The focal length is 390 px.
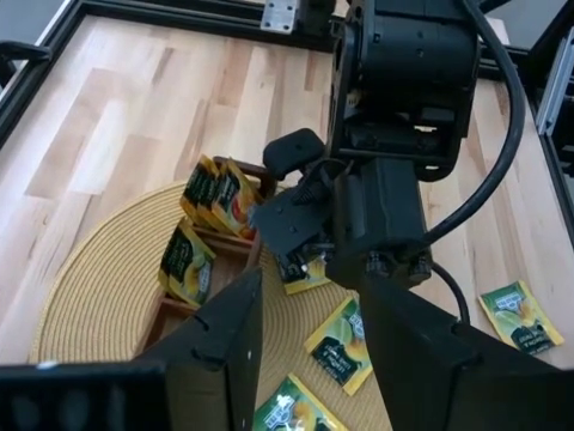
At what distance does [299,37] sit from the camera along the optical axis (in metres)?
0.62

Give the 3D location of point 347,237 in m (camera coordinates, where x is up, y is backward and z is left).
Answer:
(-0.013, -0.233, -0.036)

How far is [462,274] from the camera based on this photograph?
0.45 metres

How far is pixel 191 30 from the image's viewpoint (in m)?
0.61

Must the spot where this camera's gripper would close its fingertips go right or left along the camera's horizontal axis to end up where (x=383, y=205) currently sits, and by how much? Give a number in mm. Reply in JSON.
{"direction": "right", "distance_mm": 45}

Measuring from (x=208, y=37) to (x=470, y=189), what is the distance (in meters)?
0.45

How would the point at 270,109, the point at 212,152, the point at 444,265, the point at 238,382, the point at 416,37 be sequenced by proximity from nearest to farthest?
the point at 238,382, the point at 416,37, the point at 444,265, the point at 212,152, the point at 270,109

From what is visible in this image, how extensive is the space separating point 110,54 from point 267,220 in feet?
1.38

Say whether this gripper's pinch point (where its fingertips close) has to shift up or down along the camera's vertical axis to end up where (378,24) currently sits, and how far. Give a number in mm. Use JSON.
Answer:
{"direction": "up", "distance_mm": 119}

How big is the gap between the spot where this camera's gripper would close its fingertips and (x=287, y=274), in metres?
0.31

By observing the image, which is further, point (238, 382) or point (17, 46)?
point (17, 46)

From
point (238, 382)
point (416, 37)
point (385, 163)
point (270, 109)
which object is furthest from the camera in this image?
point (270, 109)

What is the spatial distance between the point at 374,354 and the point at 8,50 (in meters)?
0.63

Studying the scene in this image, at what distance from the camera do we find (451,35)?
207 millimetres

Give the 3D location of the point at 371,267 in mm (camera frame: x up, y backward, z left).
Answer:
(-30, -221, -48)

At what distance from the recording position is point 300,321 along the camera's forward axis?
1.308 ft

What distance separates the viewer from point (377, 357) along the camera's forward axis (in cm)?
9.3

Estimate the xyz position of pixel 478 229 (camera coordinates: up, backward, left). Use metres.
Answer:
(-0.017, -0.485, -0.240)

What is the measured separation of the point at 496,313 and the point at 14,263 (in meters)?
0.52

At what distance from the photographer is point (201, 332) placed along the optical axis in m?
0.07

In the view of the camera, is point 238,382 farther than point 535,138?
No

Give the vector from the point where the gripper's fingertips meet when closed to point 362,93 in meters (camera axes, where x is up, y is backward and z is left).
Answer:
(0.087, -0.106, -0.033)

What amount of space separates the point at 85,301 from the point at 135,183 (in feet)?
0.48

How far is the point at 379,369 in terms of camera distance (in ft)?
0.30

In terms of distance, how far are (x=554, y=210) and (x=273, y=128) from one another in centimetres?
39.0

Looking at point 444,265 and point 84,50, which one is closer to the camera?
point 444,265

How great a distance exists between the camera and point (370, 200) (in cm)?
22.7
